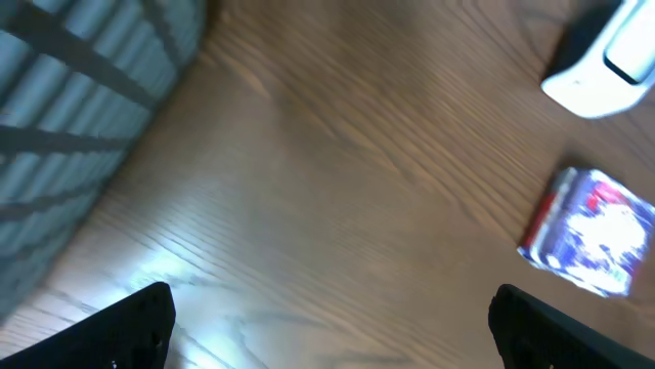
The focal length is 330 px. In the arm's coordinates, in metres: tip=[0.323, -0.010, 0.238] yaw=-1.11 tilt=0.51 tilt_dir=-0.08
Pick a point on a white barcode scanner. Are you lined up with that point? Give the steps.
White barcode scanner: pixel (599, 80)
Spot straight below the gripper: (260, 211)
Offset right in the image ~ 0.358 m
Offset up in the image ~ 0.145 m
Image right, in the arm's axes = (cos(yaw), sin(yaw)) = (cos(-1.11), sin(-1.11)) = (0.445, -0.896)
Image up, in the arm's axes = (-sin(yaw), cos(yaw)) = (0.896, 0.445)
Move = offset right * image right + offset up * image up = 0.358 * (0.445, -0.896) + 0.145 * (0.896, 0.445) = (0.289, -0.256) m
Goal = tip + move = (0.323, -0.010) + (0.289, -0.256) = (0.612, -0.266) m
Distance to move = sqrt(0.289**2 + (-0.256)**2) = 0.386 m
Lined up (within 0.02 m)? 0.386 >= 0.02, so no
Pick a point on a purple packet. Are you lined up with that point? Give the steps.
Purple packet: pixel (585, 242)
Spot straight below the gripper: (260, 211)
Offset right in the image ~ 0.348 m
Offset up in the image ~ -0.033 m
Image right, in the arm's axes = (cos(yaw), sin(yaw)) = (cos(-1.11), sin(-1.11)) = (0.445, -0.896)
Image up, in the arm's axes = (-sin(yaw), cos(yaw)) = (0.896, 0.445)
Move = offset right * image right + offset up * image up = 0.348 * (0.445, -0.896) + (-0.033) * (0.896, 0.445) = (0.125, -0.326) m
Goal = tip + move = (0.323, -0.010) + (0.125, -0.326) = (0.448, -0.336) m
Distance to move = sqrt(0.125**2 + (-0.326)**2) = 0.349 m
Lined up (within 0.02 m)? 0.349 >= 0.02, so no
